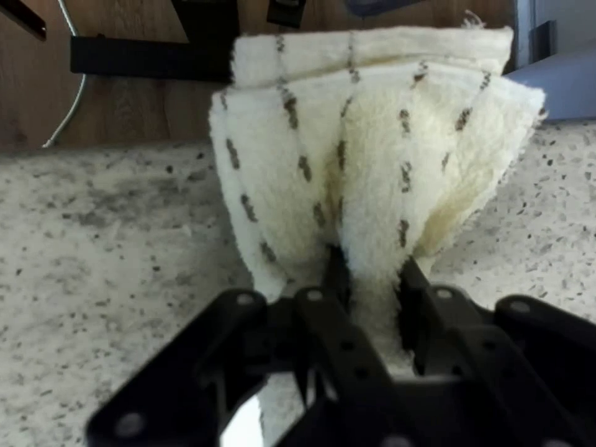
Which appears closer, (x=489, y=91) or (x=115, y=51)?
(x=489, y=91)

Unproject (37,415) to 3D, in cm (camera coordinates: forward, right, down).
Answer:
(17.2, -10.1, 7.4)

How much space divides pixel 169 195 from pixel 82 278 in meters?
0.046

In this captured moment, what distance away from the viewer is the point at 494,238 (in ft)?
0.618

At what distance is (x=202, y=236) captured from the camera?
17.4 cm

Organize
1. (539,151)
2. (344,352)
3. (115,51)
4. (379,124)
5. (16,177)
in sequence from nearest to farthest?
1. (344,352)
2. (379,124)
3. (16,177)
4. (539,151)
5. (115,51)

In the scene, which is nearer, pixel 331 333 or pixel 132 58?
pixel 331 333

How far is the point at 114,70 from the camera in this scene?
0.939 m

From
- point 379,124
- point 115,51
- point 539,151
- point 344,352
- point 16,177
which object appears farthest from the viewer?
point 115,51

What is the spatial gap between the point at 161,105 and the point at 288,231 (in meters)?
0.942

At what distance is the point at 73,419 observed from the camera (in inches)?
6.85

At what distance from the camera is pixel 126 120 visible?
3.274 feet

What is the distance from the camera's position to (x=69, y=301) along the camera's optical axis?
6.71 inches

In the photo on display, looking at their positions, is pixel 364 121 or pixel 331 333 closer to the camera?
pixel 331 333

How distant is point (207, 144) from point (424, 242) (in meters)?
0.088

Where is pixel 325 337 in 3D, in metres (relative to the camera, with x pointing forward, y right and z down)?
(0.098, 0.006, 0.024)

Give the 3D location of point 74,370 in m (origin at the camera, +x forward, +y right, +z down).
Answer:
(0.173, -0.086, 0.057)

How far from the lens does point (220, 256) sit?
0.176 meters

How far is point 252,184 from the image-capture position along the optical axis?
14.9 centimetres

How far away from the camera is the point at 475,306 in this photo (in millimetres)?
125

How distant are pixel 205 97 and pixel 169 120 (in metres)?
0.097

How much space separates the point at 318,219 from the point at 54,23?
106.9cm

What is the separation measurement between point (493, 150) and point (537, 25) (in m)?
1.115
